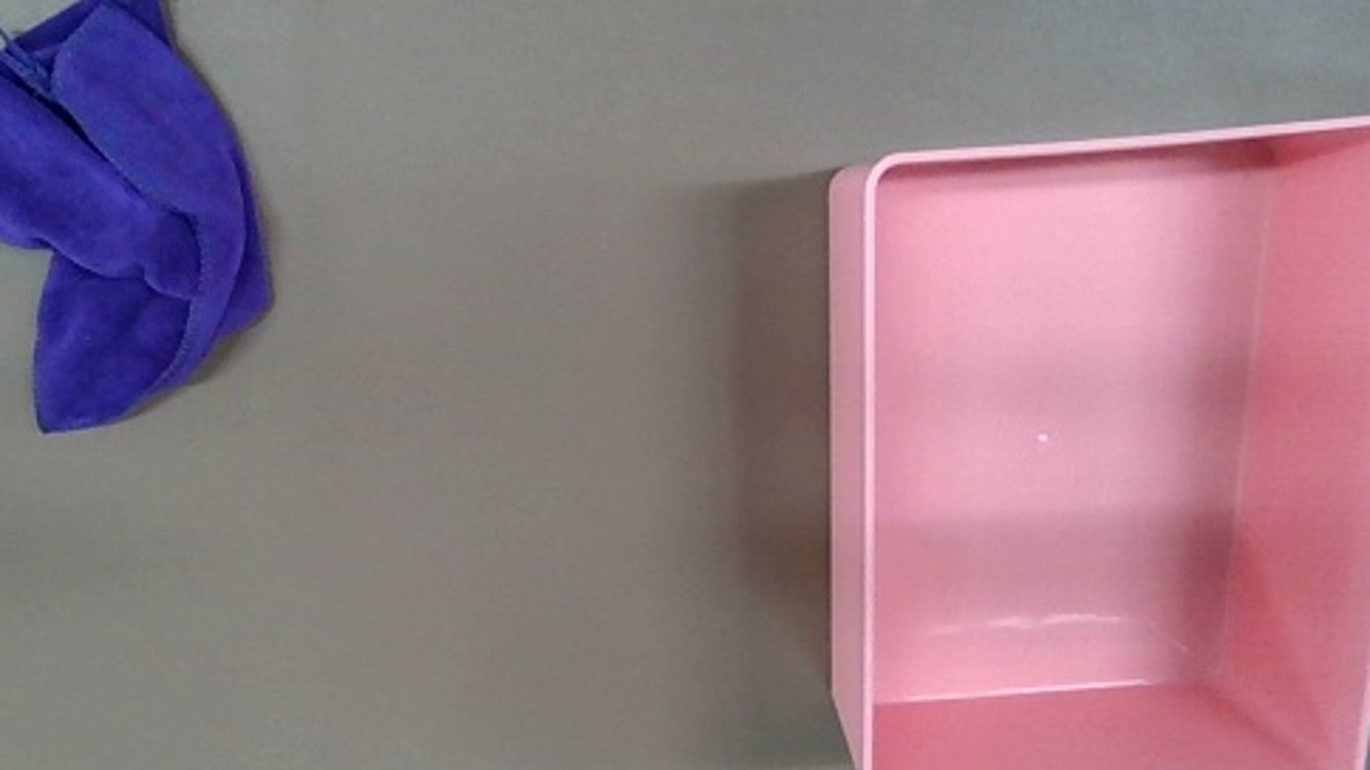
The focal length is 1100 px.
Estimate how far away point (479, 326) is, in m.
0.573
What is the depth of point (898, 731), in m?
0.598
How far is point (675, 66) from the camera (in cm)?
53.6
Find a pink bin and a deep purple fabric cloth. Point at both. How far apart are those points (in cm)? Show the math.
Pink bin: at (1127, 360), depth ≈ 57.1 cm
Deep purple fabric cloth: at (83, 148), depth ≈ 52.3 cm
Offset in the image plane ≈ 53.7 cm
Depth offset = 57.1 - 52.3 = 4.8 cm
Total distance = √(offset in the image plane² + depth offset²) = √(53.7² + 4.8²) = 53.9 cm
